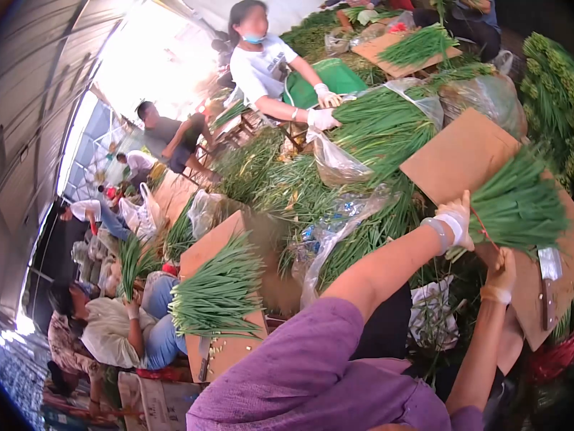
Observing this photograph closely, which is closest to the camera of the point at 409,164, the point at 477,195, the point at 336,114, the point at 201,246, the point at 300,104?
the point at 477,195

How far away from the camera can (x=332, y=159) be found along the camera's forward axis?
751mm

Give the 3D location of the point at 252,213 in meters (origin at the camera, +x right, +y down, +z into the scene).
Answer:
(-0.221, -0.012, 1.409)

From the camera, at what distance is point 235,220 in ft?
2.862

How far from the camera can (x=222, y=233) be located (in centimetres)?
89.0

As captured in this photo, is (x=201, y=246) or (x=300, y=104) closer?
(x=201, y=246)

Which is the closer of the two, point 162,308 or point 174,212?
point 162,308

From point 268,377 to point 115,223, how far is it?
307.7 cm

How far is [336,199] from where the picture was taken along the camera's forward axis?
0.962 m

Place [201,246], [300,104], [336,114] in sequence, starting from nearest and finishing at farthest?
1. [336,114]
2. [201,246]
3. [300,104]

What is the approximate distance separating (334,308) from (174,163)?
1969 millimetres

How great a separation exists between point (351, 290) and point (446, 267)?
576 mm

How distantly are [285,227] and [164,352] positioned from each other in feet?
3.106

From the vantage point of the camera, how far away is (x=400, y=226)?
67.8cm

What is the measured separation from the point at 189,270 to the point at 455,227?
0.994 metres

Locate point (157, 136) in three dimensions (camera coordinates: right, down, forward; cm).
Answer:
(-113.5, -68.0, 159.3)

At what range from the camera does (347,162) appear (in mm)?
730

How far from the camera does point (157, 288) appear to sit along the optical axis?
1.038 meters

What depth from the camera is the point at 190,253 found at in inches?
38.40

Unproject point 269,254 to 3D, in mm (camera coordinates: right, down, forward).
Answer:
(-97, 216, 1215)

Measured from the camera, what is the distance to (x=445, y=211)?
1.218 feet

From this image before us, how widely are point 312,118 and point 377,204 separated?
1.353ft
